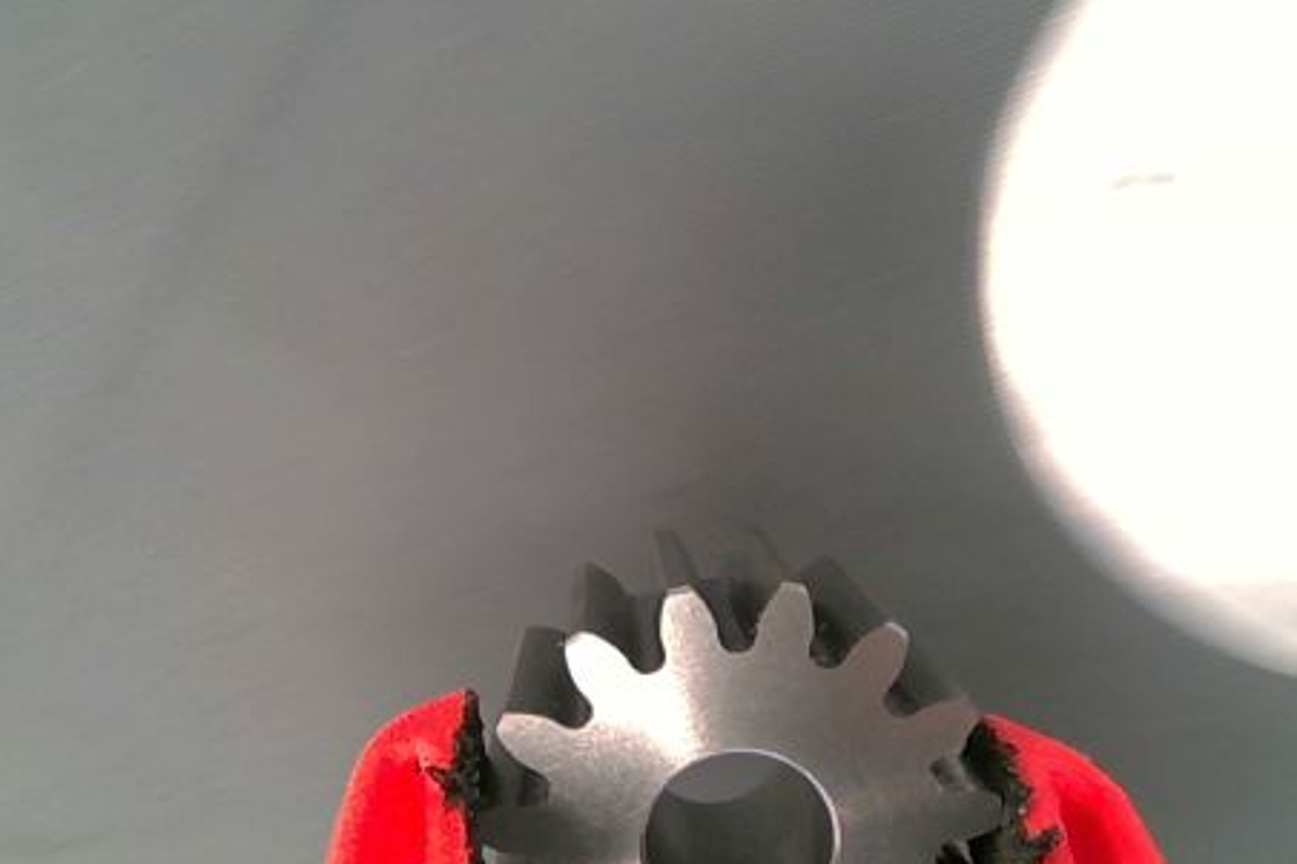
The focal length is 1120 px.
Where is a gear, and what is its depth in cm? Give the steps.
Location: (704, 851)
Opposite edges: (513, 781), (958, 847)
Span in the image = √((958 − 513)² + (847 − 781)²) = 450 px
Actual span ≈ 3.5 cm
Depth = focal length × actual span ÷ span in the image = 1120 × 3.5 ÷ 450 = 8.7 cm
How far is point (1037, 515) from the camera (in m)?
0.176
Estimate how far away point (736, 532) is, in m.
0.180
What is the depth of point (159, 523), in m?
0.184
